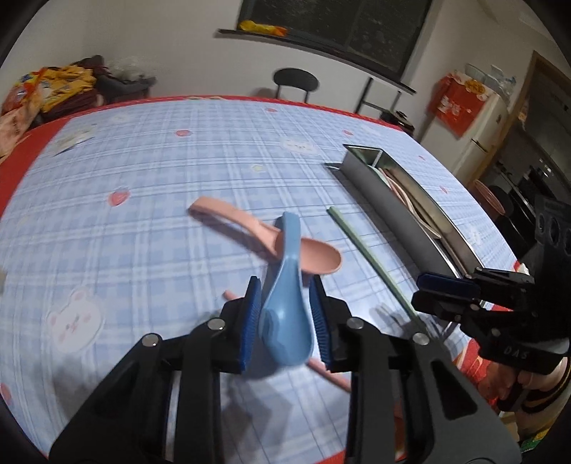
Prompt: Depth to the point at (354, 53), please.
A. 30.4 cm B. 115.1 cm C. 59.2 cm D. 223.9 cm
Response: B

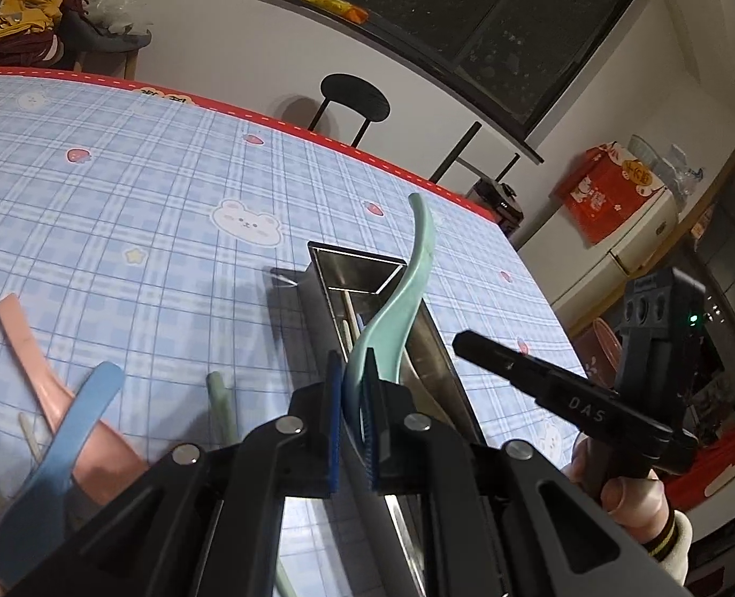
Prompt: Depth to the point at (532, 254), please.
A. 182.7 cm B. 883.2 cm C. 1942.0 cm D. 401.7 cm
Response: A

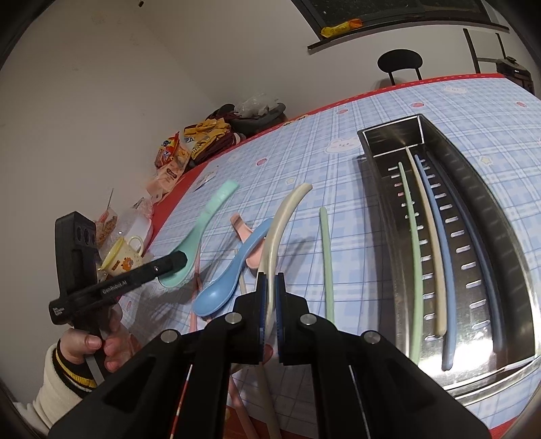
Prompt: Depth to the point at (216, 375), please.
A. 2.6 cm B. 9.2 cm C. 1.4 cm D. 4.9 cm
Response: D

